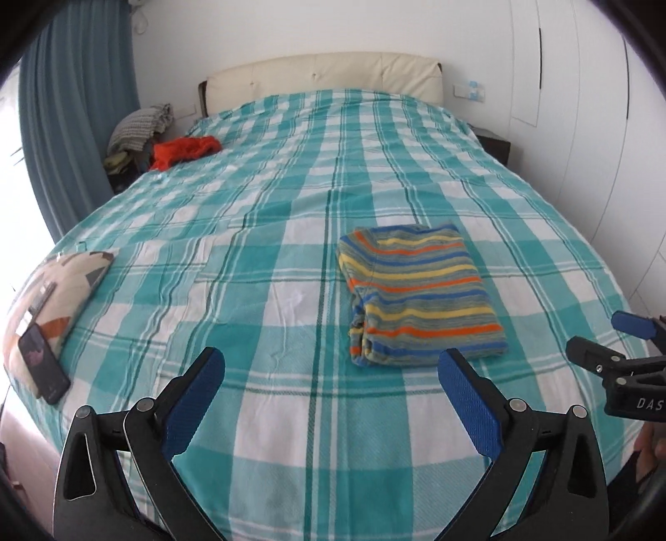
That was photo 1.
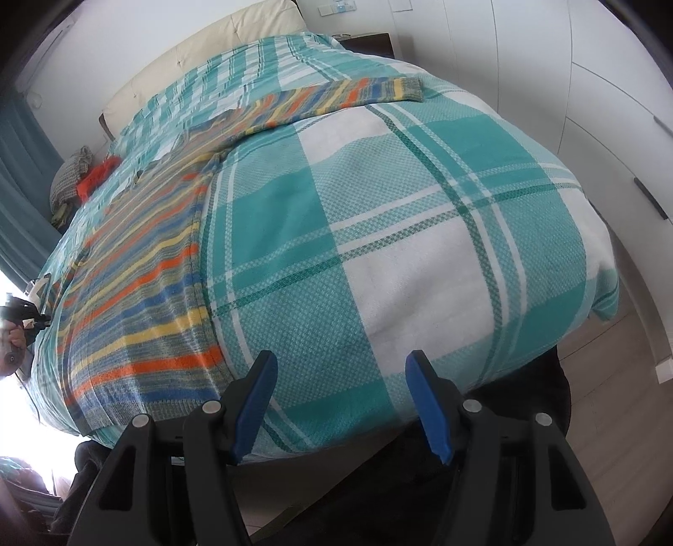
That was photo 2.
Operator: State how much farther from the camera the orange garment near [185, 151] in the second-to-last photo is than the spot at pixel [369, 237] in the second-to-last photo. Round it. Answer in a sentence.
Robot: From the camera, the orange garment near [185, 151] in the second-to-last photo is more distant than the spot at pixel [369, 237] in the second-to-last photo by 25 in.
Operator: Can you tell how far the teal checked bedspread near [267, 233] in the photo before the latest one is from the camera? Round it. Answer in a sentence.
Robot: The distance from the camera to the teal checked bedspread near [267, 233] in the photo before the latest one is 18 in.
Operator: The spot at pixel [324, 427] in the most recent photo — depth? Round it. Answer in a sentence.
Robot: From where the picture was taken, the spot at pixel [324, 427] in the most recent photo is about 6 in away.
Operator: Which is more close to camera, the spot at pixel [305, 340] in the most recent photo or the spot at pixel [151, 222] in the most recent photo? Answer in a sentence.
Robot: The nearer to the camera, of the spot at pixel [305, 340] in the most recent photo and the spot at pixel [151, 222] in the most recent photo, is the spot at pixel [305, 340] in the most recent photo.
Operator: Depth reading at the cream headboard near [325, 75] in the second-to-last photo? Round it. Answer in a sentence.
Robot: From the look of it, the cream headboard near [325, 75] in the second-to-last photo is 49 in from the camera.
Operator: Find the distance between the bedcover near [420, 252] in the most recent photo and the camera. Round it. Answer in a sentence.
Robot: Along the camera's viewing axis, the bedcover near [420, 252] in the most recent photo is 5 in out.
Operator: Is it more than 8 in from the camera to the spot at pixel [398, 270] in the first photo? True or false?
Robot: True.
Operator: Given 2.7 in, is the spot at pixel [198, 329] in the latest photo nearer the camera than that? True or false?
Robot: False.
